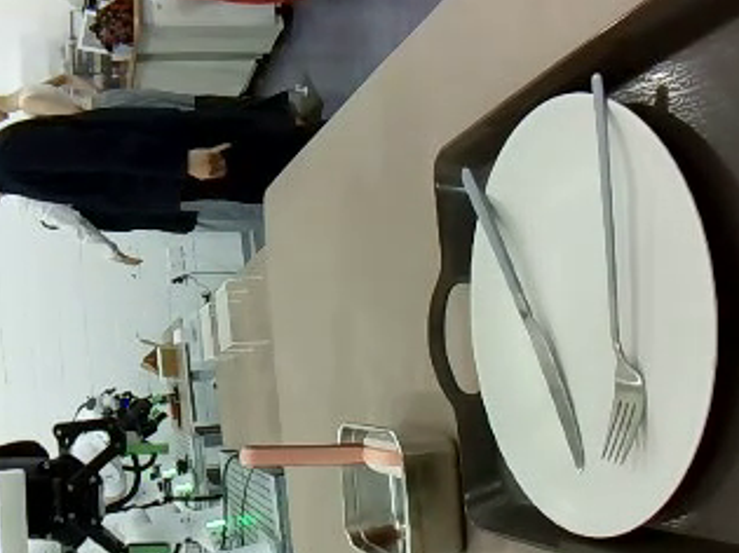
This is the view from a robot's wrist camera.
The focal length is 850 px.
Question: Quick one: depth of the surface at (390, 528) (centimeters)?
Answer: roughly 82.8 cm

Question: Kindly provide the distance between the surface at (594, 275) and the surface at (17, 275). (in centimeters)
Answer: roughly 384.4 cm

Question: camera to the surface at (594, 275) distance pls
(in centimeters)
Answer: roughly 48.3 cm

